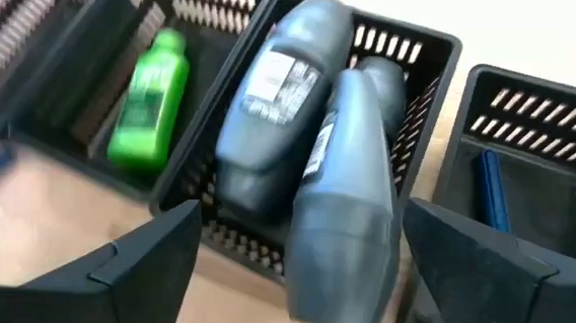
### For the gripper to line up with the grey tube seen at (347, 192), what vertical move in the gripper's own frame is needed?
0.003 m up.

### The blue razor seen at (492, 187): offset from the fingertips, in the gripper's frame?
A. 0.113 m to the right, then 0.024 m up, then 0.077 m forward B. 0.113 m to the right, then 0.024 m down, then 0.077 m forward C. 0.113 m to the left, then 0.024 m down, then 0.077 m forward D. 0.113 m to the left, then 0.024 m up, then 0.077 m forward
B

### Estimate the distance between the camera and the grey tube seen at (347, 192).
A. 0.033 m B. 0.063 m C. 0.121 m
C

